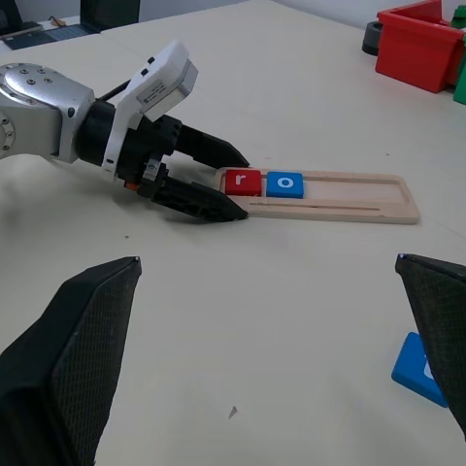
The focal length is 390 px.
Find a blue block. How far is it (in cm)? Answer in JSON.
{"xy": [282, 183], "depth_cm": 33.8}
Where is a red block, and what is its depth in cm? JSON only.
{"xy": [241, 182], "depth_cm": 33.8}
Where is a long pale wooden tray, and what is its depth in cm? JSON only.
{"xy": [353, 196], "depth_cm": 33.6}
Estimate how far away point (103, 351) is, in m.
0.075
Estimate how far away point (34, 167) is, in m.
0.359
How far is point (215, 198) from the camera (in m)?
0.296
